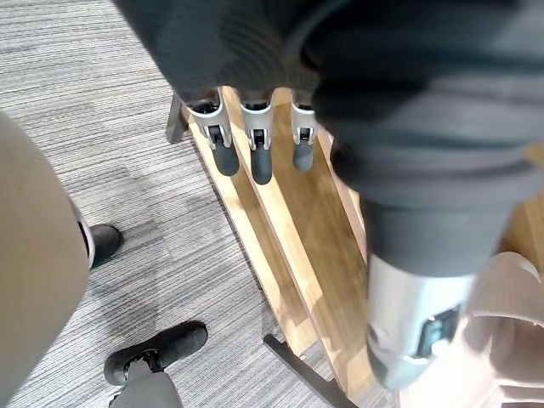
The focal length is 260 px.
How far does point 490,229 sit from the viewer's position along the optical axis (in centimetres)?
4.4

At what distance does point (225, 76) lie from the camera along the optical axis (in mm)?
71

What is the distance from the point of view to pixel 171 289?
51.0 cm

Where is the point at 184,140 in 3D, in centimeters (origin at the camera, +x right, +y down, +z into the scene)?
(-20.1, -15.1, 54.3)

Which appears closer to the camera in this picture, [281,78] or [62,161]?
[281,78]

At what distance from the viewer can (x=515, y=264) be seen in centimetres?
21.5

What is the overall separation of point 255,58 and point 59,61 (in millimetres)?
611

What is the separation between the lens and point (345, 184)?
0.054 meters

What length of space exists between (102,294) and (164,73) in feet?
1.682

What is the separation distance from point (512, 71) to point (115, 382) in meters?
0.611

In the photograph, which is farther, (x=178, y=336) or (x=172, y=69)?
(x=178, y=336)

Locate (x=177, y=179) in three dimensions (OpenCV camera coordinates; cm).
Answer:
(-21.3, -6.6, 53.0)

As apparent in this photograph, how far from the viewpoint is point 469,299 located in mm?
193

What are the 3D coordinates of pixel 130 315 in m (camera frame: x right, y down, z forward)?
(-0.279, 0.195, 0.477)

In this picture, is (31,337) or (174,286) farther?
(174,286)

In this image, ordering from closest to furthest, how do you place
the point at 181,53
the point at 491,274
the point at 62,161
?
the point at 181,53
the point at 491,274
the point at 62,161

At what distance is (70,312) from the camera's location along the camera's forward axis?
0.161 metres

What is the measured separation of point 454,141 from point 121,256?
0.551 metres

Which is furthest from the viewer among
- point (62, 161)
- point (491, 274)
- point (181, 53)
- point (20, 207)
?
point (62, 161)

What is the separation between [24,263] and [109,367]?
17.73 inches

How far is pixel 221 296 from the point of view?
1.815 ft

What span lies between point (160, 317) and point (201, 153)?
32.8 centimetres

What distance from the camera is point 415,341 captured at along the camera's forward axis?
59mm
